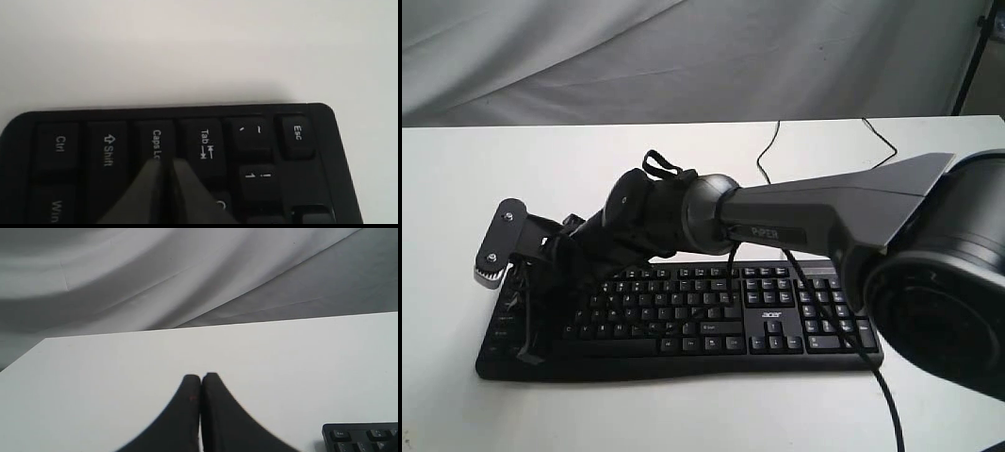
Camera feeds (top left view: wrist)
fingertip-to-keyboard at (72, 154) displacement (mm; count right and down and forward as positive): -35, -5, 24
